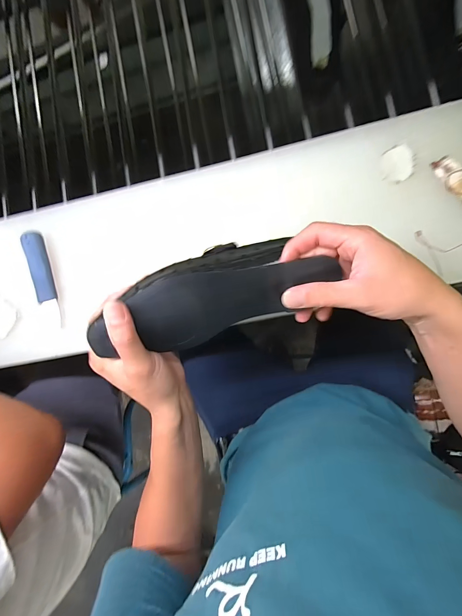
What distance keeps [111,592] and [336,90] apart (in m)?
0.699

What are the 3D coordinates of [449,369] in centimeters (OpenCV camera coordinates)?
(22.0, 6.2, 29.2)

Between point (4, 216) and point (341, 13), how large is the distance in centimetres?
65.8

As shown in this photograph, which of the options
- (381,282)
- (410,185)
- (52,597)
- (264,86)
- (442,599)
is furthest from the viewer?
(264,86)

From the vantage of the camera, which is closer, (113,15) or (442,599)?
(442,599)

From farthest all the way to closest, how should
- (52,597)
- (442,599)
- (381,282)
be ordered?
(52,597) → (381,282) → (442,599)

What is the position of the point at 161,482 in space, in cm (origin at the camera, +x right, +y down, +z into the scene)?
(-8.3, 20.8, 34.8)

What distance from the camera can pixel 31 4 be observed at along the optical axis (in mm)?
585

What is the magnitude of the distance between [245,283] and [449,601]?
25.8cm

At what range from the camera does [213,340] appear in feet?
2.239

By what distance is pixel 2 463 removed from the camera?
1.109ft

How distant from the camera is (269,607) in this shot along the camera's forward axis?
0.197 meters

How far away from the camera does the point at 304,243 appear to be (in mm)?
285

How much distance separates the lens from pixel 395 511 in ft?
0.743

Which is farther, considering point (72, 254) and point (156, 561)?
point (72, 254)

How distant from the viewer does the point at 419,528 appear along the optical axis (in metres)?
0.210

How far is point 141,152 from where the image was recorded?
29.88 inches

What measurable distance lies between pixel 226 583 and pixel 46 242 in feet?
1.606

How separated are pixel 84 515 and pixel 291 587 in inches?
18.53

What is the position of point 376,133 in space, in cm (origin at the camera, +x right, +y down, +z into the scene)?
(19.7, -23.7, 39.5)

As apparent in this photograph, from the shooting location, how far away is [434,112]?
1.249ft

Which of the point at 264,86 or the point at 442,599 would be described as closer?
the point at 442,599

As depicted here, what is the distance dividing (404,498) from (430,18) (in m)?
0.640
